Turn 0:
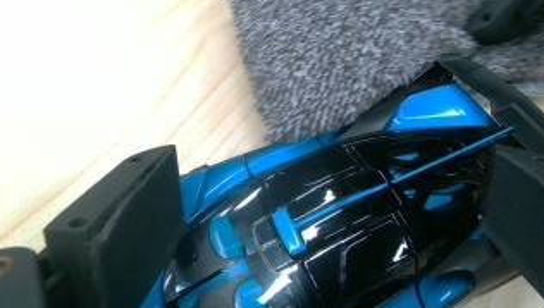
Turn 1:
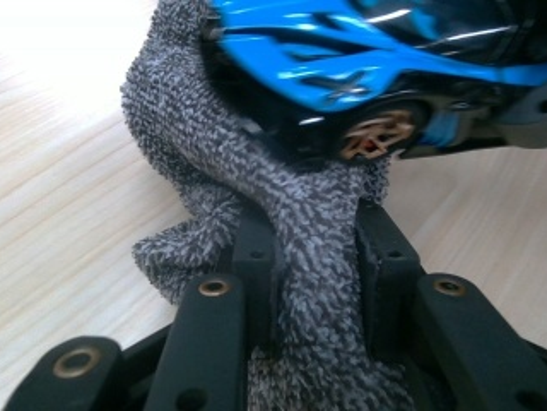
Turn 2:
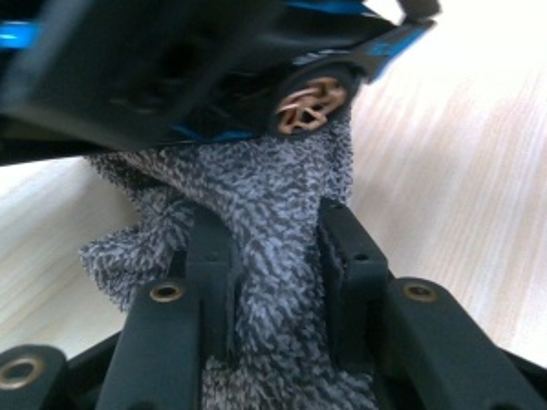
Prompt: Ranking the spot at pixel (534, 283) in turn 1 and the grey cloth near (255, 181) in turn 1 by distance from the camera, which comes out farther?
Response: The spot at pixel (534, 283) in turn 1 is more distant.

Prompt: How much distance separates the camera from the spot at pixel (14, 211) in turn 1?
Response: Somewhere near 155 millimetres.

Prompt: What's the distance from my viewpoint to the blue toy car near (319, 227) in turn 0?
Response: Maybe 90 millimetres.

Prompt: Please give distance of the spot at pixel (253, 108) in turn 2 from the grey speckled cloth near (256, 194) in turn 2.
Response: Just about 21 millimetres.

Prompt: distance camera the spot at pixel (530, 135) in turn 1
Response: Estimated at 86 millimetres.

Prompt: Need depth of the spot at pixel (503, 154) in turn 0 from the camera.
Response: It's roughly 76 millimetres from the lens.

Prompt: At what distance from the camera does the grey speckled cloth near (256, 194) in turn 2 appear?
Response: It's about 76 millimetres away.

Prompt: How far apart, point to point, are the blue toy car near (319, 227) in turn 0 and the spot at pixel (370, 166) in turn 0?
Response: Around 23 millimetres.

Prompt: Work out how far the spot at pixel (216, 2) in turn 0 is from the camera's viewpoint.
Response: About 189 millimetres from the camera.

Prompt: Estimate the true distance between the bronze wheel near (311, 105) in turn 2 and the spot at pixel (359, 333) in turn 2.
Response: It comes to 50 millimetres.

